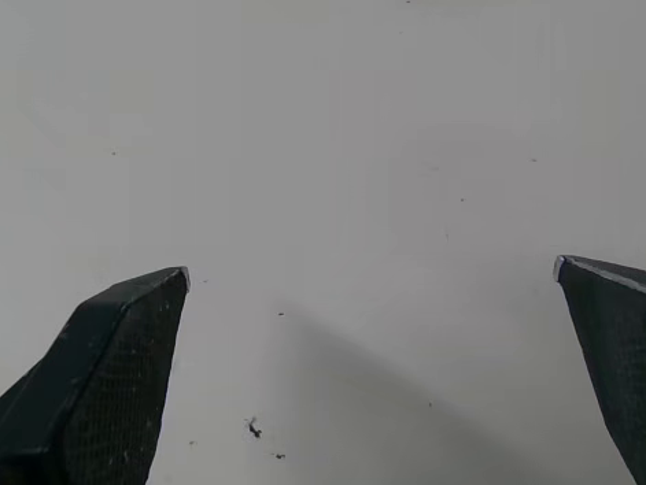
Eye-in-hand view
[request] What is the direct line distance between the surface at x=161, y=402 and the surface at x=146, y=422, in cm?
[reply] 0.7 cm
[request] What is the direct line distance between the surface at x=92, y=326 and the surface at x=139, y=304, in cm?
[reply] 0.9 cm
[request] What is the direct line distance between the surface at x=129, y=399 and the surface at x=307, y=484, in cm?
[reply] 6.5 cm
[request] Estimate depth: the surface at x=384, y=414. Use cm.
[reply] 13.0 cm
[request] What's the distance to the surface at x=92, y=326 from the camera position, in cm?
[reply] 7.1 cm
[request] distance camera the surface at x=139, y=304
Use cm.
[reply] 7.9 cm
